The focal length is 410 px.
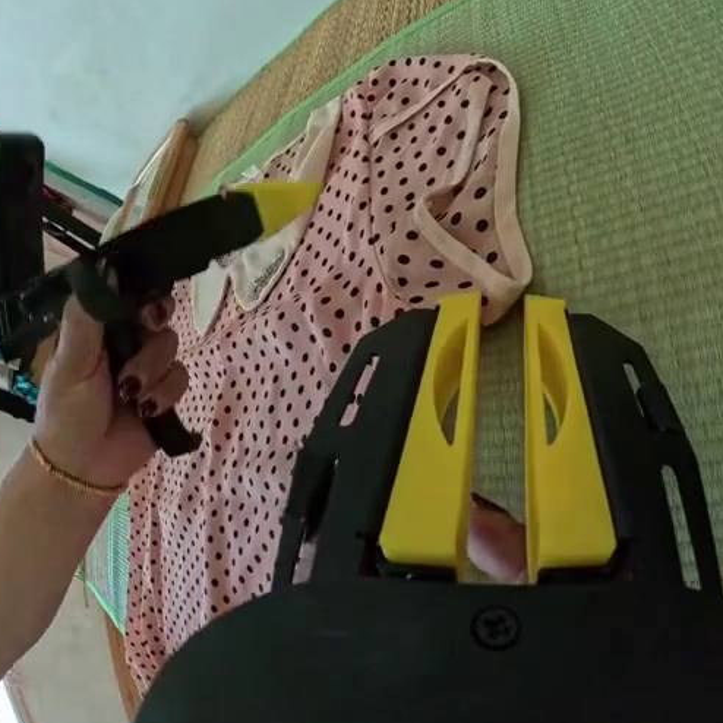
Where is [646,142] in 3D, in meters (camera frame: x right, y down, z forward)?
(0.150, -0.122, 0.167)

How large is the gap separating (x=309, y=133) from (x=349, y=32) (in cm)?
23.5

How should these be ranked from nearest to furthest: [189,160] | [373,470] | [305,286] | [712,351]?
[373,470]
[712,351]
[305,286]
[189,160]

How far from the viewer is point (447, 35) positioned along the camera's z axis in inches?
12.75

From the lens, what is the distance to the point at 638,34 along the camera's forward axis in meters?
0.175

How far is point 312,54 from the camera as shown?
56.2 centimetres

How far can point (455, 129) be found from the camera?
27.0cm

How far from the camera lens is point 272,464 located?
338 mm

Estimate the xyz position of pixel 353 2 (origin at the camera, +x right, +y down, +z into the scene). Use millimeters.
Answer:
(-61, -577, 532)

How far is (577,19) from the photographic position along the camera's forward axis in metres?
0.216

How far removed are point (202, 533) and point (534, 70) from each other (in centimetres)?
50.2

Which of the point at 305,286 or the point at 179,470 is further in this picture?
the point at 179,470

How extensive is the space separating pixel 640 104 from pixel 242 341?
0.385 metres

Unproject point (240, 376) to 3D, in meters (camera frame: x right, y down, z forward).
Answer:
(-0.122, 0.016, 0.420)

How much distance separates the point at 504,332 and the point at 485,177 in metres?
0.105

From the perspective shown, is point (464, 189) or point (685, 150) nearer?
point (685, 150)

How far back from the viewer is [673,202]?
152 millimetres

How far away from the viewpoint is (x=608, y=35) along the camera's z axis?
19.4 centimetres

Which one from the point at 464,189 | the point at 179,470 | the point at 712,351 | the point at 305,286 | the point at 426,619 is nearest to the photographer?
the point at 426,619

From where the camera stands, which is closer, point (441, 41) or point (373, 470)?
point (373, 470)

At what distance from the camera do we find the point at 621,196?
17.5 centimetres

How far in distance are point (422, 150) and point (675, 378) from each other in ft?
0.823

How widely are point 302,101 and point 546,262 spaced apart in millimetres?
480
